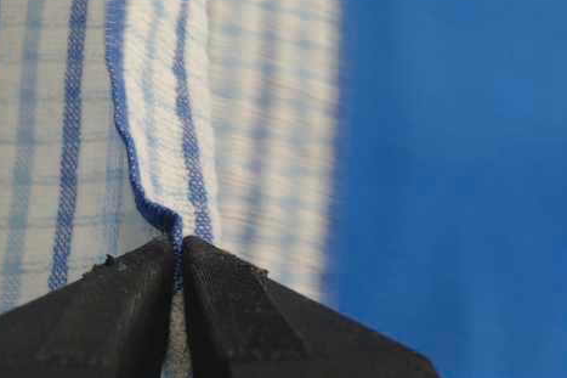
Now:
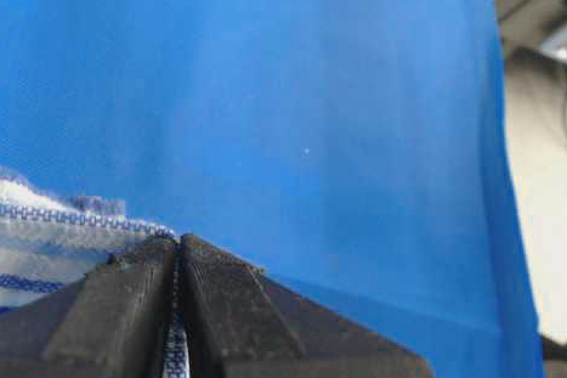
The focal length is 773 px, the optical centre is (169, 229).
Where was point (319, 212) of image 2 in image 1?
out of view
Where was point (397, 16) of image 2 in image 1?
out of view
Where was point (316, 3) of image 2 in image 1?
out of view
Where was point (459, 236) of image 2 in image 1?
out of view
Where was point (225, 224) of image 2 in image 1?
out of view
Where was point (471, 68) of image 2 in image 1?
out of view
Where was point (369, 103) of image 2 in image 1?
out of view
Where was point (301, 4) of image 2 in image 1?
out of view
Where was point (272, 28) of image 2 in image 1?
out of view
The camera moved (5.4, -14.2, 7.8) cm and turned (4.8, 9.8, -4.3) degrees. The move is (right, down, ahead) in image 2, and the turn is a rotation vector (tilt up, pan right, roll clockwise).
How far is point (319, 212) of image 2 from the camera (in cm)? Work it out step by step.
In image 1: out of view, so can't triangulate
Depth by eye ≈ 33.0 cm
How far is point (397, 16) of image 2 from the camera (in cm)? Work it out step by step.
In image 1: out of view, so can't triangulate
Depth by eye ≈ 39.9 cm
